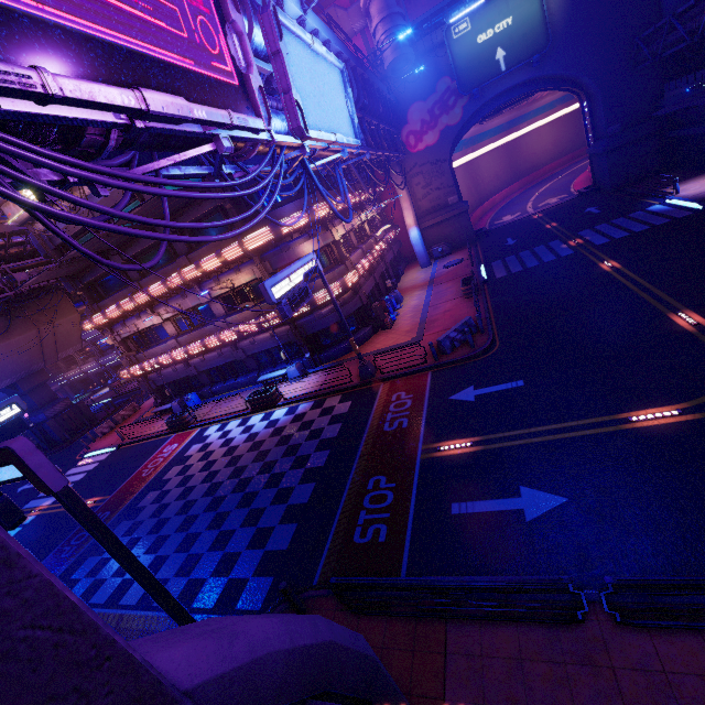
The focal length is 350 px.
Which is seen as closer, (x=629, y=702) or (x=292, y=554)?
(x=629, y=702)

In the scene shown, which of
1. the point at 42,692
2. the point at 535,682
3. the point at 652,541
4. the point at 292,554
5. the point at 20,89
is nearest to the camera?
the point at 42,692

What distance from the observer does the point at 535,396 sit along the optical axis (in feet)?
41.7

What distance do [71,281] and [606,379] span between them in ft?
110

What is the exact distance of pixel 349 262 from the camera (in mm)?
23938

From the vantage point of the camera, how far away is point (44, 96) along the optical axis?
3.82m

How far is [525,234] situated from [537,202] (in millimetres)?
15172

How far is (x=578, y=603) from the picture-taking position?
6.75 meters

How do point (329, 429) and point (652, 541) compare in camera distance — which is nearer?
point (652, 541)

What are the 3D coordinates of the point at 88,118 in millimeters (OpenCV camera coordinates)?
(-3716, -3297, 4965)

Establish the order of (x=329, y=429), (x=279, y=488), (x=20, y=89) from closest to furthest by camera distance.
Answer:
(x=20, y=89) → (x=279, y=488) → (x=329, y=429)

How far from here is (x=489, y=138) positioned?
5378 cm

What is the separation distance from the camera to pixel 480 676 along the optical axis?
6.41 meters

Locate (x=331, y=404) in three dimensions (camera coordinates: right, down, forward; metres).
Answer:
(-1.15, 2.81, 18.91)

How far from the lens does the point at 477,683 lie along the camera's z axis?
6352mm

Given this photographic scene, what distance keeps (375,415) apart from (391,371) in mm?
3447

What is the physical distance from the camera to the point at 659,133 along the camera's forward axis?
1192 inches

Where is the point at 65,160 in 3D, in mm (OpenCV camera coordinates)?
(-4169, -2793, 5121)

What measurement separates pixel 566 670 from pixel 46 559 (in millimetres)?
22178

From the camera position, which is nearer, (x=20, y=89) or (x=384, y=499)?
(x=20, y=89)

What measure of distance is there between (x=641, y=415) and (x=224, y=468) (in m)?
17.0

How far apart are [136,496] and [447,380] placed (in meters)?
17.6

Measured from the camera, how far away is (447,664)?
677cm
